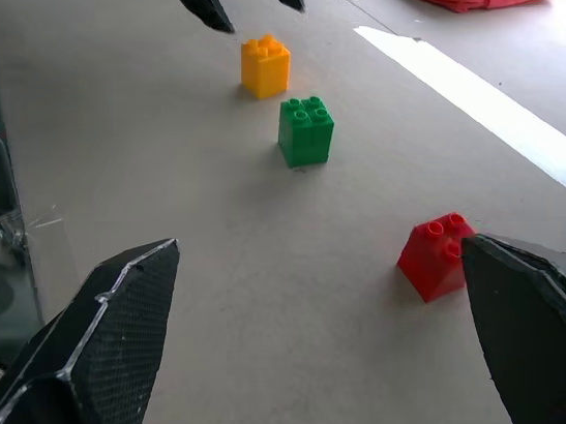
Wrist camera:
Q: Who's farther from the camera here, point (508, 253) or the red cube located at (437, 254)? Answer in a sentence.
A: In this photo, of point (508, 253) and the red cube located at (437, 254), the more distant one is the red cube located at (437, 254).
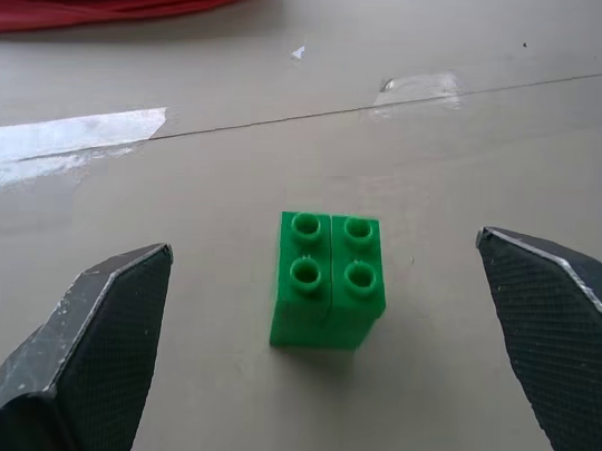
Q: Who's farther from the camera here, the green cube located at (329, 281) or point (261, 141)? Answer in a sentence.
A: In this photo, of the green cube located at (329, 281) and point (261, 141), the more distant one is point (261, 141).
